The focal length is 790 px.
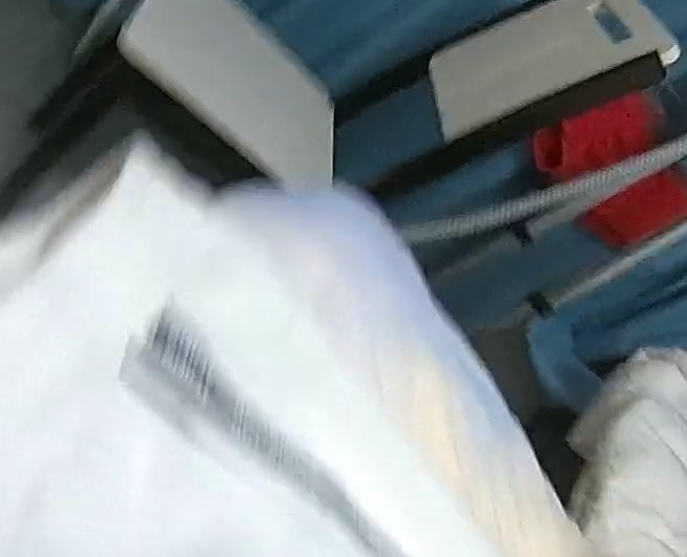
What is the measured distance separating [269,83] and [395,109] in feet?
0.998

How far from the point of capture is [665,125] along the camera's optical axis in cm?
129.4

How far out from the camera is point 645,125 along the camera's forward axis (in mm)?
1266

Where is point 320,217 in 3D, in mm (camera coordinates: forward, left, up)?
(522, 15, 41)

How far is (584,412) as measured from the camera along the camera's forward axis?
133.1cm

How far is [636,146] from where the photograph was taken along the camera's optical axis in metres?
1.296

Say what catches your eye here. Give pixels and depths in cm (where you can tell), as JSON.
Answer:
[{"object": "chair", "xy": [244, 51], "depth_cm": 124.6}, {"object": "white garment", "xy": [76, 450]}]

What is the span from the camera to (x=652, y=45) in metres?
0.998

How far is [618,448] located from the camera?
3.635ft

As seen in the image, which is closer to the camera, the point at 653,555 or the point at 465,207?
the point at 653,555

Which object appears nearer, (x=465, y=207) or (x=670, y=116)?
(x=670, y=116)

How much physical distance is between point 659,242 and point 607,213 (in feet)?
0.738

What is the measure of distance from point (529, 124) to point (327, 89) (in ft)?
2.100

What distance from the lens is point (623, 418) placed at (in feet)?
3.795

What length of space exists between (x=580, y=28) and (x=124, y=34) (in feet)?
2.164

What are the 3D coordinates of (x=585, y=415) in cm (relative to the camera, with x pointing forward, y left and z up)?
(125.8, -40.6, -21.6)

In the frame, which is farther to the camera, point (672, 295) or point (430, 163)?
point (672, 295)

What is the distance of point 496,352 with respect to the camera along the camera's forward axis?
1.478 meters
